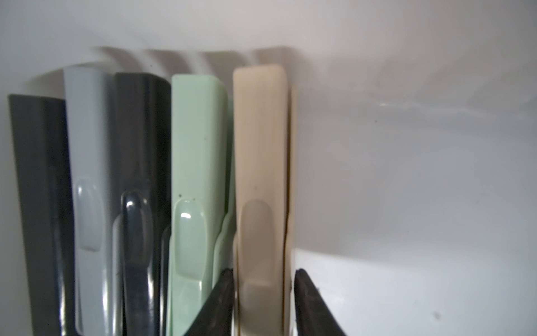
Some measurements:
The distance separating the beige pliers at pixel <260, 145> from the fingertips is 64 mm.
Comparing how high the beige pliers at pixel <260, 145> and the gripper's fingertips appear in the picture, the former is higher.
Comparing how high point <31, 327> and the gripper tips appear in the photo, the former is lower.
